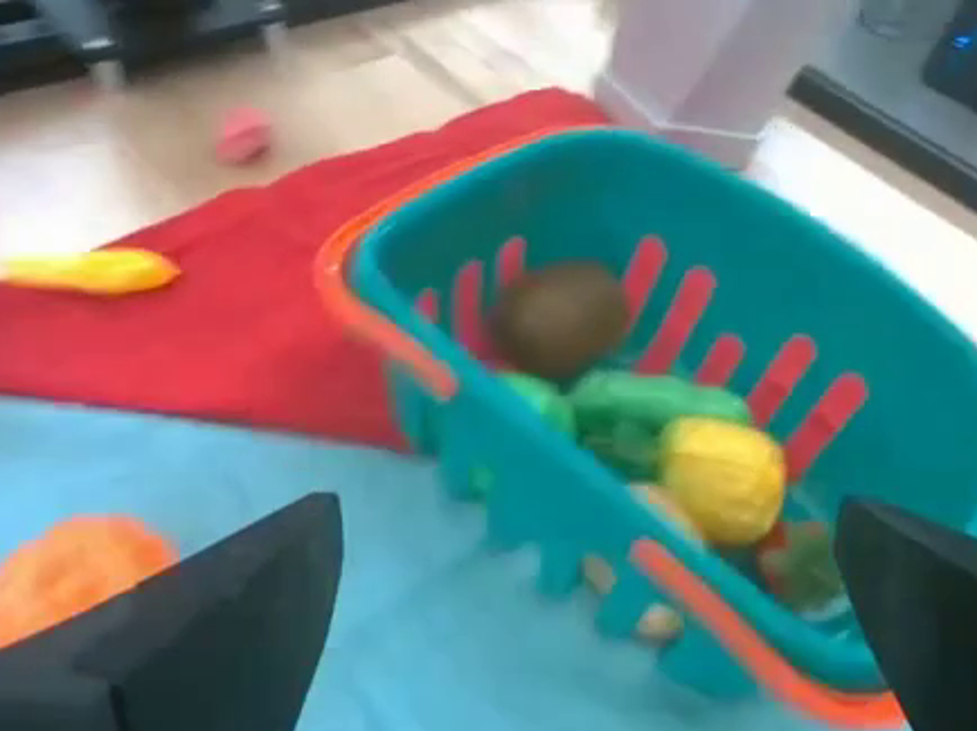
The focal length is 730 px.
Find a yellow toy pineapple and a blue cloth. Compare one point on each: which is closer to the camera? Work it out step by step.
Yellow toy pineapple: pixel (723, 462), depth ≈ 28.0 cm
Blue cloth: pixel (482, 707), depth ≈ 25.0 cm
Depths: 25.0 < 28.0
Closer: blue cloth
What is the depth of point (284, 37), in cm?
49.1
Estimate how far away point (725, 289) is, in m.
0.32
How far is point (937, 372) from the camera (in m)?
0.27
